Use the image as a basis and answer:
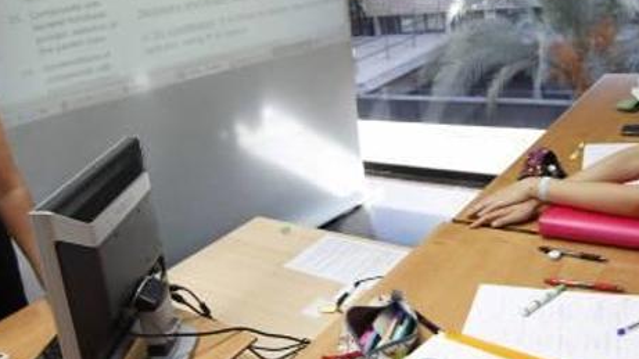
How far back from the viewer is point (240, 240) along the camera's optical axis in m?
2.29

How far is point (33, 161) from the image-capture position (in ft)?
7.91

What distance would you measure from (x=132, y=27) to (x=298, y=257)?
114 centimetres

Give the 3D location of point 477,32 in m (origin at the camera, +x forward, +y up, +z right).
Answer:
(3.91, 0.84, 0.90)

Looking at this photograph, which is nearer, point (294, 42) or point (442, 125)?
point (294, 42)

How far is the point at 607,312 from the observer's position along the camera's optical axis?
4.71 feet

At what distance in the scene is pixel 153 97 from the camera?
2.74 meters

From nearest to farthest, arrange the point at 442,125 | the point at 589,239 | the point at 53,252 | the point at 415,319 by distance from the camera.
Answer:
the point at 53,252 < the point at 415,319 < the point at 589,239 < the point at 442,125

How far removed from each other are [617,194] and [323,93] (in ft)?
6.31

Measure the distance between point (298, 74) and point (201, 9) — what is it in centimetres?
67

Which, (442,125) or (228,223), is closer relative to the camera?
(228,223)

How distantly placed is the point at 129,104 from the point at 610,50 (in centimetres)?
240

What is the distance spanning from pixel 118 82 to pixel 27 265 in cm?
74

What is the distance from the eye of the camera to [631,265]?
1626 millimetres

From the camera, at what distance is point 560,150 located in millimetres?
2447

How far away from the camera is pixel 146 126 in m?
2.74

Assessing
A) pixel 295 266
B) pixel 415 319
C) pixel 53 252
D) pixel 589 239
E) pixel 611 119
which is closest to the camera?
pixel 53 252

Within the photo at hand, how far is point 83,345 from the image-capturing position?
1263mm

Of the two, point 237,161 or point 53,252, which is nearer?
point 53,252

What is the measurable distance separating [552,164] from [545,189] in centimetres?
29

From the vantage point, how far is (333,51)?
3500 millimetres

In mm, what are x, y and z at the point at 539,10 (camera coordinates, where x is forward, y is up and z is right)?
(3625, 893, 1157)

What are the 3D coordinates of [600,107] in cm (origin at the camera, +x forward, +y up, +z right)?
(286, 30, 115)
